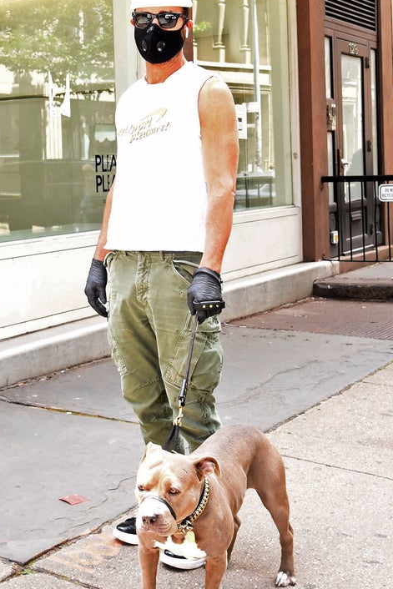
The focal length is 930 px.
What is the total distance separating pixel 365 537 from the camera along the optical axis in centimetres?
384

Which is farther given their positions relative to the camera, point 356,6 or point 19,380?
point 356,6

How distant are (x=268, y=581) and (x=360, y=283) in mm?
7052

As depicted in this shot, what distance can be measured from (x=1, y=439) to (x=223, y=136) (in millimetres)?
2454

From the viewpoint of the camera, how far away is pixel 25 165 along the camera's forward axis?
7115 mm

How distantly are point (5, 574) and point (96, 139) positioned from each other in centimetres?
498

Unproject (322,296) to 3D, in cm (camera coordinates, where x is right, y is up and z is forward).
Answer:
(140, -2, 1031)

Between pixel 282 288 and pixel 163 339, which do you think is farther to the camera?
pixel 282 288

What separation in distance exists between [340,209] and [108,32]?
428cm

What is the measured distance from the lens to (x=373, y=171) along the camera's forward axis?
12366 millimetres

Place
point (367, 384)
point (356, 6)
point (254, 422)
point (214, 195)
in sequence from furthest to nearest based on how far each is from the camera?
point (356, 6)
point (367, 384)
point (254, 422)
point (214, 195)

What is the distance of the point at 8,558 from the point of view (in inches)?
140

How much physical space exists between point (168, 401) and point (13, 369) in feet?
9.02

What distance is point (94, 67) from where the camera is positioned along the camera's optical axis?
25.6 feet

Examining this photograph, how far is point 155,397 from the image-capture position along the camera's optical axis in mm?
3624

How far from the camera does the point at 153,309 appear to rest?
339 centimetres

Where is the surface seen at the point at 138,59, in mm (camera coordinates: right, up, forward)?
(-501, 2044, 8113)

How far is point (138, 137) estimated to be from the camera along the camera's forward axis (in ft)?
11.3

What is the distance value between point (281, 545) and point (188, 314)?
3.03 ft

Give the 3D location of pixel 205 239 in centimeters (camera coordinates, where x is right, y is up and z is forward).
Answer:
(3, 20, 333)

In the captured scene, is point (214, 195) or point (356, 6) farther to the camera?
point (356, 6)

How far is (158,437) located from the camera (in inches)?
146

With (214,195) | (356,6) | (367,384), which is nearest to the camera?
(214,195)
